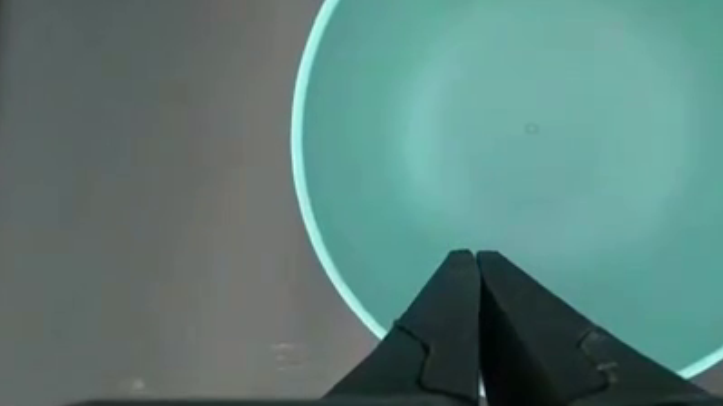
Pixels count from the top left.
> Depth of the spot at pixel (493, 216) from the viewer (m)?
0.225
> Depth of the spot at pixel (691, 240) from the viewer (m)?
0.191
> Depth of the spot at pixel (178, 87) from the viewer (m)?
0.238
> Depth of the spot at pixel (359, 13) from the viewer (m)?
0.162
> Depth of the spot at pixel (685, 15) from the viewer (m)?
0.178
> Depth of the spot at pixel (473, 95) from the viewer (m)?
0.218
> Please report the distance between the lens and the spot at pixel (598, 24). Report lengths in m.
0.199
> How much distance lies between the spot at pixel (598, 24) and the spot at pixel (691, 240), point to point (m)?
0.083
